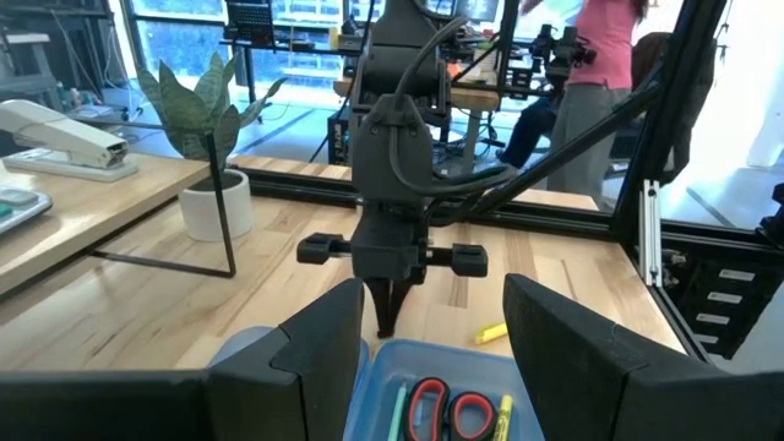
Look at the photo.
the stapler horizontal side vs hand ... left
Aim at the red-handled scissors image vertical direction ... down
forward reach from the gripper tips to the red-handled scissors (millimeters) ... 185
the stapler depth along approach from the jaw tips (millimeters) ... 256
